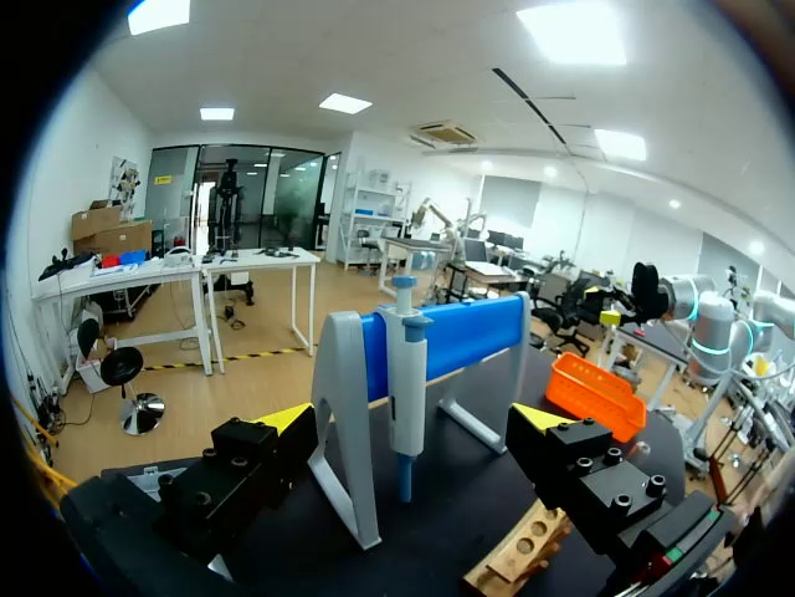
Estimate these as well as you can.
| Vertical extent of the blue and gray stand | 27.9 cm. |
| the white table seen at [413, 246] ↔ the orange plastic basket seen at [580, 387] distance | 275.8 cm. |
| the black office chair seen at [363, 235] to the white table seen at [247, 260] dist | 313.1 cm. |
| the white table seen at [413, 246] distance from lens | 306.3 cm. |
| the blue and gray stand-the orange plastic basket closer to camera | The blue and gray stand. |
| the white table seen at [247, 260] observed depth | 137.1 cm. |
